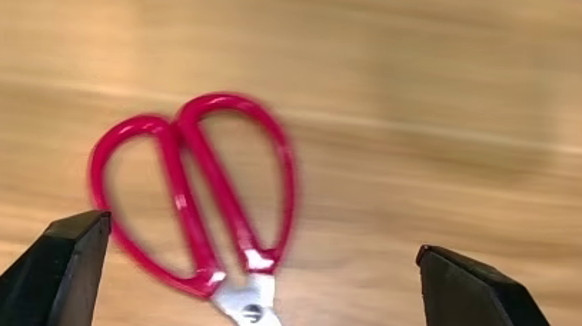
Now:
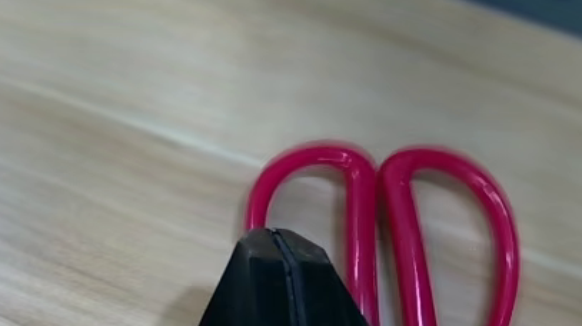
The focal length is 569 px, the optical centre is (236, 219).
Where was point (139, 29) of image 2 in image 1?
[54, 16]
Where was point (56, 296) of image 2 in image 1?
[38, 216]
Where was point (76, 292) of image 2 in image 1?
[52, 210]
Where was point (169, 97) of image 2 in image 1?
[88, 62]
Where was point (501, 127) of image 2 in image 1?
[334, 38]
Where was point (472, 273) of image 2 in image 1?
[329, 141]
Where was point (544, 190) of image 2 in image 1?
[370, 76]
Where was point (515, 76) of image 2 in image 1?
out of view
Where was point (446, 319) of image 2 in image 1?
[316, 175]
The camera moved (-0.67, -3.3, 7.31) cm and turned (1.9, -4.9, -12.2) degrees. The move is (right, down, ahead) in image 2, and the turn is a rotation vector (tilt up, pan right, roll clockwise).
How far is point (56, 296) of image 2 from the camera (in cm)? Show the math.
In image 1: (38, 216)
Lens distortion: small
Corrected for the turn = (38, 216) rotated by (-1.9, 4.9, 12.2) degrees = (94, 199)
Disparity in y = 199 - 296 = -97 px
Pixels from centre = 199 - 219 = -20 px
Depth = (focal length × move down - pixels from centre × move ahead) / disparity = (569 × (-3.3) - (-20) × 7.31) / (-97) = (-1877.7 - (-146.2)) / (-97) = -1731.5 / (-97) = 17.9 cm
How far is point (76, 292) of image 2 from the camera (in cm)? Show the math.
In image 1: (52, 210)
Lens distortion: small
Corrected for the turn = (52, 210) rotated by (-1.9, 4.9, 12.2) degrees = (108, 196)
Disparity in y = 196 - 292 = -96 px
Pixels from centre = 196 - 219 = -23 px
Depth = (focal length × move down - pixels from centre × move ahead) / disparity = (569 × (-3.3) - (-23) × 7.31) / (-96) = (-1877.7 - (-168.13)) / (-96) = -1709.57 / (-96) = 17.8 cm
